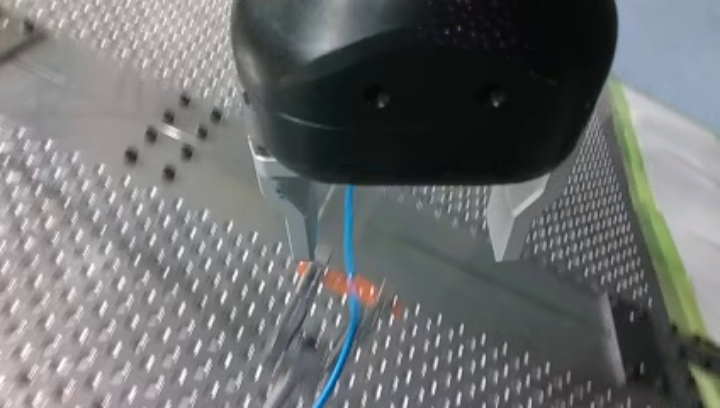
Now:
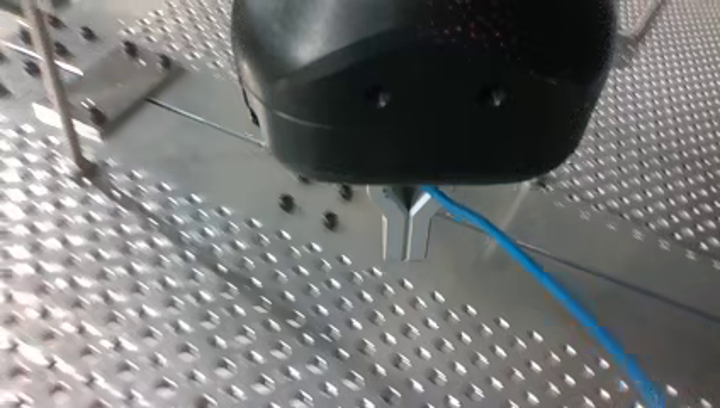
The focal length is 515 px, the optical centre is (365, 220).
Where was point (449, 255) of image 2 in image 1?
[267, 210]
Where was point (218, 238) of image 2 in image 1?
[62, 178]
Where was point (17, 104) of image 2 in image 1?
out of view
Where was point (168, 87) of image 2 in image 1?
[29, 49]
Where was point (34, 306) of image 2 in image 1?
out of view
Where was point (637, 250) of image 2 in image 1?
[416, 219]
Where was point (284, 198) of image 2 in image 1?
[128, 153]
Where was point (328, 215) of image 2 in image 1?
[166, 169]
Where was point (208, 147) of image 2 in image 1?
[62, 103]
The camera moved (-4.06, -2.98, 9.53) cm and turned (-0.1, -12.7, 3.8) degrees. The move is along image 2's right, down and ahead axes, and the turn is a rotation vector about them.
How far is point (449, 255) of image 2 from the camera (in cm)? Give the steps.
Match in image 1: (267, 210)
Lens distortion: small
Corrected for the turn = (267, 210) rotated by (0.1, 12.7, -3.8) degrees = (382, 212)
Shift in x = 382 - 449 = -67 px
Pixels from centre = 382 - 365 = 17 px
Depth = (focal length * move right - pixels from centre * move ahead) / shift = (515 * (-4.06) - 17 * 9.53) / (-67) = (-2090.9 - 162.01) / (-67) = -2252.91 / (-67) = 33.6 cm
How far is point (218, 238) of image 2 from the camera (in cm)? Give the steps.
Match in image 1: (62, 178)
Lens distortion: small
Corrected for the turn = (62, 178) rotated by (0.1, 12.7, -3.8) degrees = (198, 196)
Shift in y = 196 - 238 = -42 px
Pixels from centre = 196 - 220 = -24 px
Depth = (focal length * move down - pixels from centre * move ahead) / shift = (515 * (-2.98) - (-24) * 9.53) / (-42) = (-1534.7 - (-228.72)) / (-42) = -1305.98 / (-42) = 31.1 cm
